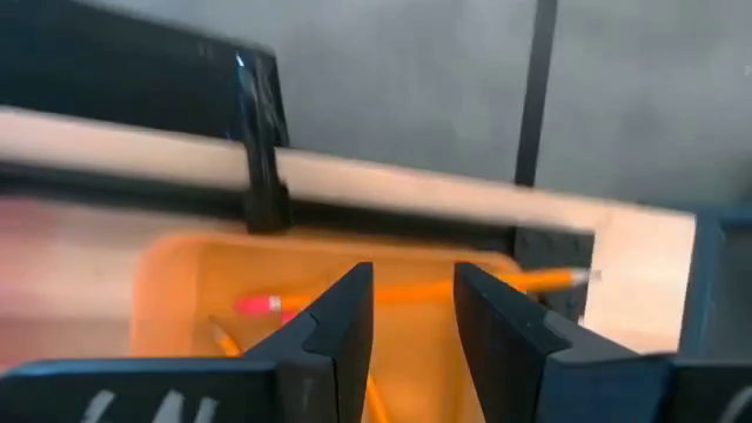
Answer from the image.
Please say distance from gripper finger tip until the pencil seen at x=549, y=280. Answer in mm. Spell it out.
One hundred seventy-one millimetres
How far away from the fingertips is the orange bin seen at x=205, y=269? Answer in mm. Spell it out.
One hundred seventy-one millimetres
